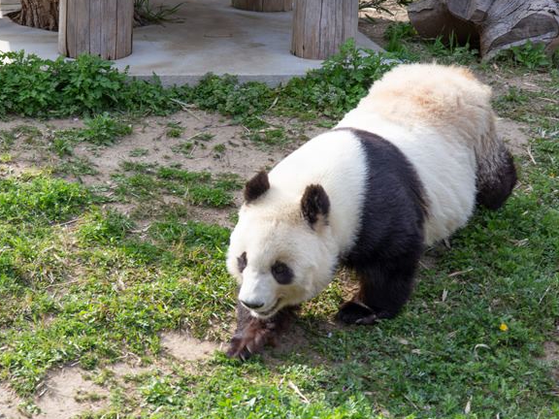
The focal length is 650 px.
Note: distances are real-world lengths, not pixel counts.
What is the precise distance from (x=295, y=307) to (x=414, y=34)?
16.7 ft

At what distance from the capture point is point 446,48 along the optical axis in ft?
23.9

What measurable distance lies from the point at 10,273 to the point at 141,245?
2.47ft

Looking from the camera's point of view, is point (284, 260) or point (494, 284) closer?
point (284, 260)

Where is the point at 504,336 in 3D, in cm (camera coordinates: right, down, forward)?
(117, 66, 341)

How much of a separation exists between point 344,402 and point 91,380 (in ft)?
3.88

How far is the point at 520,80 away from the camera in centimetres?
655

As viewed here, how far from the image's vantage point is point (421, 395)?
3.01 meters

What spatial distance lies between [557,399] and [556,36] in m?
4.81

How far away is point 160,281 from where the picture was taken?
12.0ft

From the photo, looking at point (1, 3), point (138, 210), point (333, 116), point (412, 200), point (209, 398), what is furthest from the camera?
point (1, 3)

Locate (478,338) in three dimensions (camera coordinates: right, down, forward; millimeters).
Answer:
(1034, 667, 3395)

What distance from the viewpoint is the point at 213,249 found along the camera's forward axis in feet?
13.1

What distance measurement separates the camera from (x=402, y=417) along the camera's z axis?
2887 millimetres

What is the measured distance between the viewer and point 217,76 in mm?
5913

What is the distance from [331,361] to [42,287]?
1.64 metres

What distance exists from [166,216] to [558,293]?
244 cm

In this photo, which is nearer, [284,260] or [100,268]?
[284,260]

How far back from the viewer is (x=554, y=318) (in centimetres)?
364

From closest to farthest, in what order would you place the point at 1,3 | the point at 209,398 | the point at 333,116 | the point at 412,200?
the point at 209,398 < the point at 412,200 < the point at 333,116 < the point at 1,3

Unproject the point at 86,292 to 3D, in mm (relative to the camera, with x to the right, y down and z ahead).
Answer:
(-1061, 457, 3553)

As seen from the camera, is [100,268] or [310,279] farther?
[100,268]

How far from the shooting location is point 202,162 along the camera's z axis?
5.00 meters
